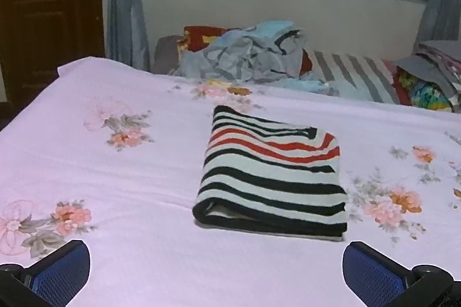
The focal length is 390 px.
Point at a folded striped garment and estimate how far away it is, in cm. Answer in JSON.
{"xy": [273, 180], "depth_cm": 56.4}
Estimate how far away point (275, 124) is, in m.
0.732
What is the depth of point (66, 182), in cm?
58.8
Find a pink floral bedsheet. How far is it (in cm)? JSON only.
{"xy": [115, 187], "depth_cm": 58.9}
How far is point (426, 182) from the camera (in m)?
0.651
